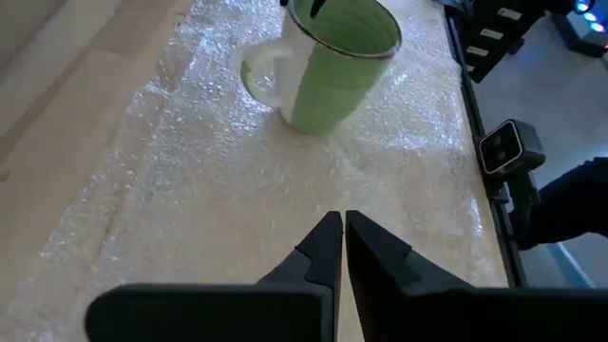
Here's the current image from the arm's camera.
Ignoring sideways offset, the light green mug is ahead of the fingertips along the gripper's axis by 11.7 cm.
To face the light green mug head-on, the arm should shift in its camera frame up.
